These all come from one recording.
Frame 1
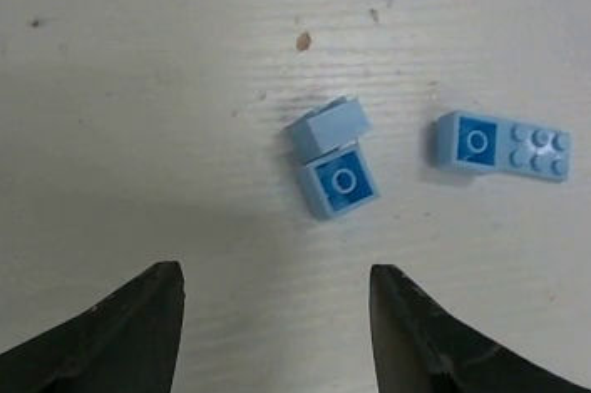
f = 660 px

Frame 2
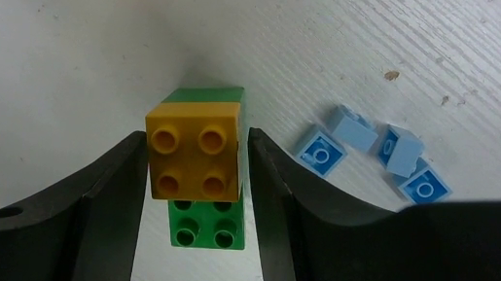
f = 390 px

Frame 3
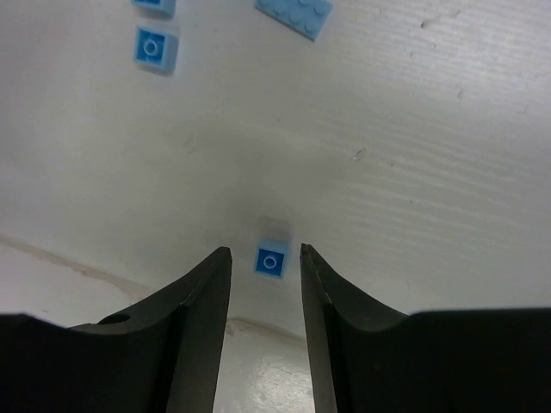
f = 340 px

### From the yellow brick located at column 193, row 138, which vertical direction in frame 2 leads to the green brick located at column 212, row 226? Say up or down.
Down.

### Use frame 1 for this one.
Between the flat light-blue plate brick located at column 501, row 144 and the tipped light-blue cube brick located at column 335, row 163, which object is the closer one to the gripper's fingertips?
The tipped light-blue cube brick.

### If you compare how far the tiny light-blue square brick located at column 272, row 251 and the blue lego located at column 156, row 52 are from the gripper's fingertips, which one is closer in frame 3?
The tiny light-blue square brick.

